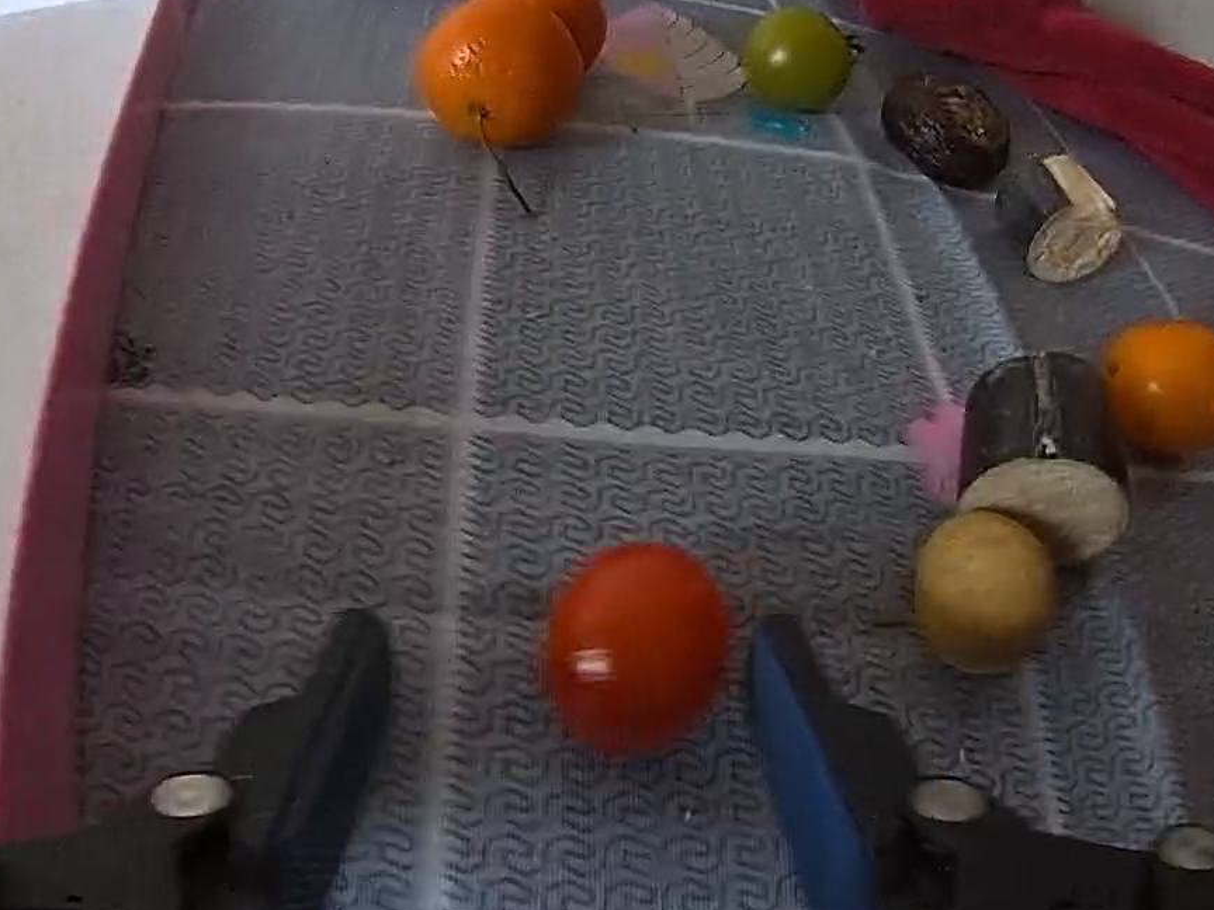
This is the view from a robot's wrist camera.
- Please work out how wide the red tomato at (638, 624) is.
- 2.4 cm.
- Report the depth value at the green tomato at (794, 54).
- 23.6 cm.
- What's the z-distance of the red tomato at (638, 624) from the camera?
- 10.7 cm.
